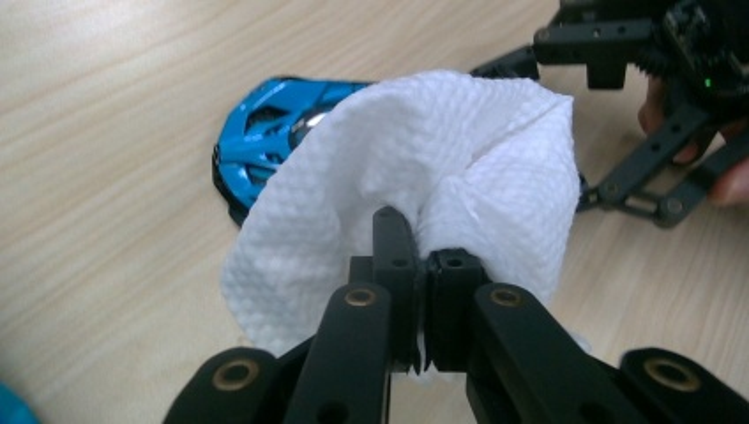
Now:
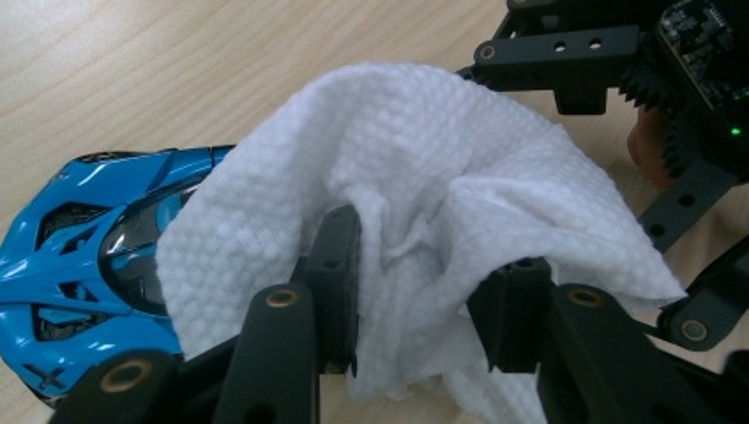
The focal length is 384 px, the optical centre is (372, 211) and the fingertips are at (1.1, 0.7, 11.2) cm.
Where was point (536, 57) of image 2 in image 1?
[578, 39]
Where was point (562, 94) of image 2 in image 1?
[592, 68]
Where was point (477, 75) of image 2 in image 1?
[535, 51]
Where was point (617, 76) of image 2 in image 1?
[634, 54]
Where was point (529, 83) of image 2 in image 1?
[570, 59]
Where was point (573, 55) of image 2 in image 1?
[604, 38]
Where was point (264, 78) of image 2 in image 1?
[369, 47]
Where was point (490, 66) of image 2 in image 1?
[543, 45]
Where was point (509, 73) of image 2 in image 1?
[557, 51]
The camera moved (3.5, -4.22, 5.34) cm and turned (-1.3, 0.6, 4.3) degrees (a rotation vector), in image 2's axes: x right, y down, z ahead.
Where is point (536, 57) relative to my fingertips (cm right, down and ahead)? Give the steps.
Match in image 1: (578, 39)
Lens distortion: small
Corrected for the turn = (578, 39) rotated by (1.3, -0.6, -4.3) degrees = (561, 14)
Shift in y = 14 - 57 = -43 px
Pixels from centre = 14 - 211 = -197 px
Depth = (focal length × move down - pixels from centre × move ahead) / shift = (384 × (-4.22) - (-197) × 5.34) / (-43) = (-1620.48 - (-1051.98)) / (-43) = -568.5 / (-43) = 13.2 cm
Right of the camera = (x - centre x) × depth / focal length = (536 - 372) × 13.2 / 384 = 5.6 cm
Down from the camera = (y - centre y) × depth / focal length = (57 - 211) × 13.2 / 384 = -5.3 cm
From the fingertips = (right, down, depth) - fingertips = (5.6, -5.3, 13.2) - (1.1, 0.7, 11.2) = (4.5, -6.0, 2.0) cm
Would closing now pinch that exact spot? no
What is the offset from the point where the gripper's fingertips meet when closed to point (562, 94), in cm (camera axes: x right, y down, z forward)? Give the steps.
Match in image 1: (592, 68)
Lens distortion: small
Corrected for the turn = (592, 68) rotated by (1.3, -0.6, -4.3) degrees = (577, 43)
Shift in y = 43 - 94 = -51 px
Pixels from centre = 43 - 211 = -168 px
Depth = (focal length × move down - pixels from centre × move ahead) / shift = (384 × (-4.22) - (-168) × 5.34) / (-51) = (-1620.48 - (-897.12)) / (-51) = -723.36 / (-51) = 14.2 cm
Right of the camera = (x - centre x) × depth / focal length = (562 - 372) × 14.2 / 384 = 7.0 cm
Down from the camera = (y - centre y) × depth / focal length = (94 - 211) × 14.2 / 384 = -4.3 cm
From the fingertips = (right, down, depth) - fingertips = (7.0, -4.3, 14.2) - (1.1, 0.7, 11.2) = (5.9, -5.0, 3.0) cm
Would closing now pinch that exact spot? no
